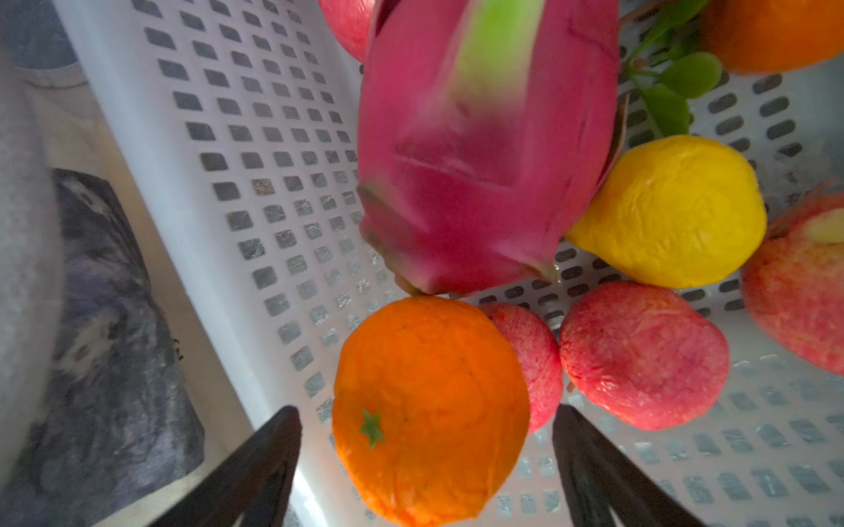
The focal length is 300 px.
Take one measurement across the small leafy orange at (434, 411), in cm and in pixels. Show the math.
Physical size ≈ 6.1 cm
Edges: (332, 411), (529, 411)
Size in the image = 529 - 332 = 197 px
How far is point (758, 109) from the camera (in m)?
0.124
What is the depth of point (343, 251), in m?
0.138
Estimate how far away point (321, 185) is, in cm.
13.8
